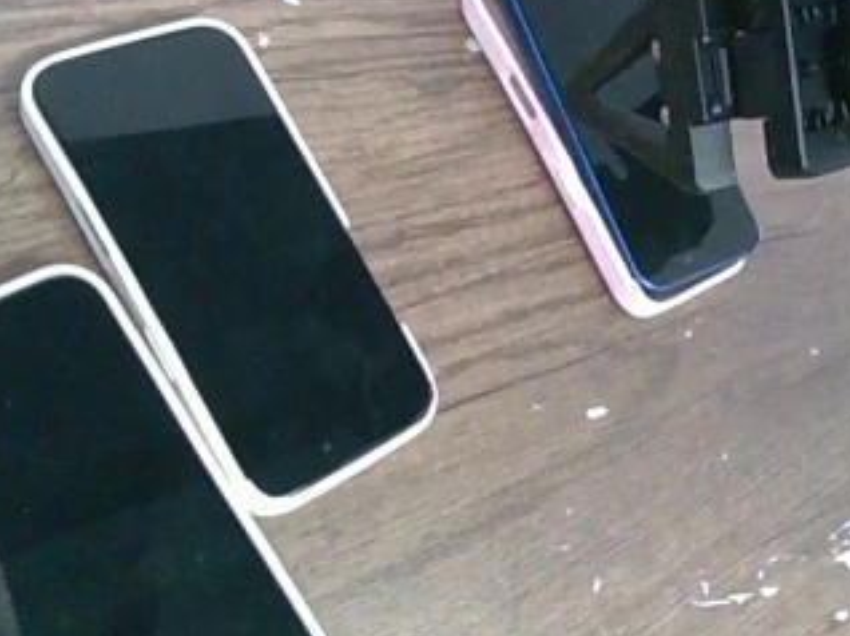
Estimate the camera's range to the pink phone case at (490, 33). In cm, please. 41 cm from the camera.
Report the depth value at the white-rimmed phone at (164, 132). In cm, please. About 32 cm from the camera.
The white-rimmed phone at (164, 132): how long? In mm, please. About 154 mm, I think.
